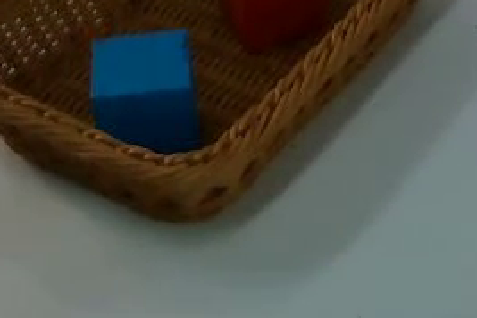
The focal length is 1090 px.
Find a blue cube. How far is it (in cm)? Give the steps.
Location: (143, 90)
Edge pixels: (92, 101), (193, 88)
Size in the image = √((193 - 92)² + (101 - 88)²) = 102 px
True size ≈ 4.8 cm
Distance from the camera = focal length · true size / size in the image = 1090 · 4.8 / 102 = 51.3 cm
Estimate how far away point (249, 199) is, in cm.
55.3
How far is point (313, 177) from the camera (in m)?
0.560
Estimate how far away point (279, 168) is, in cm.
56.6
